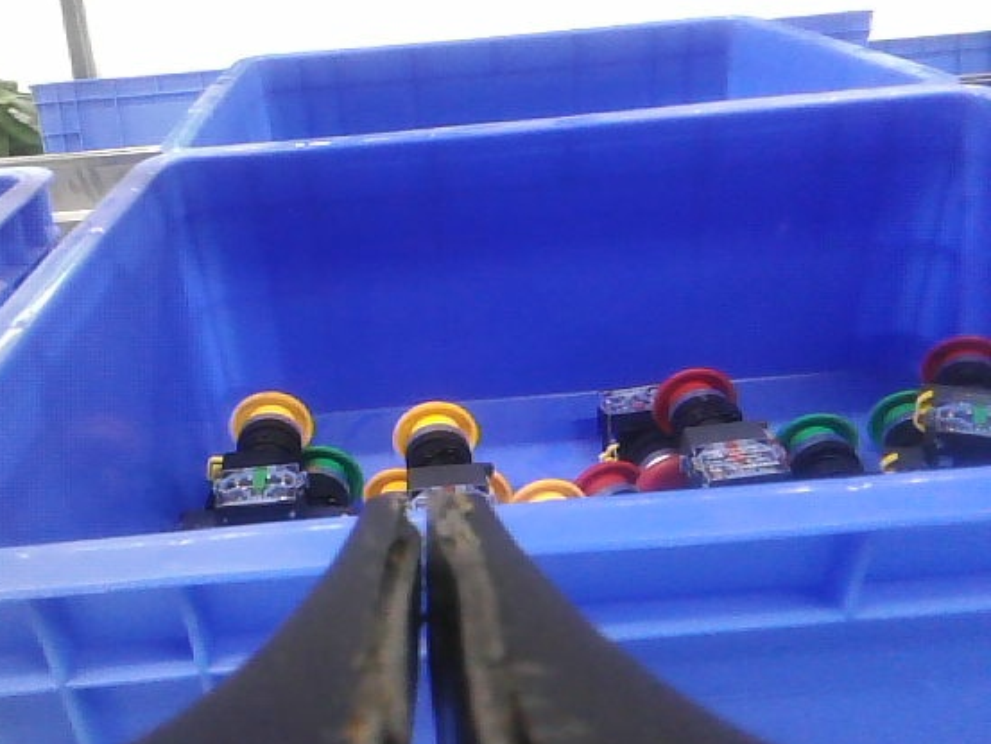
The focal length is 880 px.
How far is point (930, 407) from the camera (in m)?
0.385
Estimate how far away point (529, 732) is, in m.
0.069
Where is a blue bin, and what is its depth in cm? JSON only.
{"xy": [355, 92], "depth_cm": 75.7}
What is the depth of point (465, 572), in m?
0.106
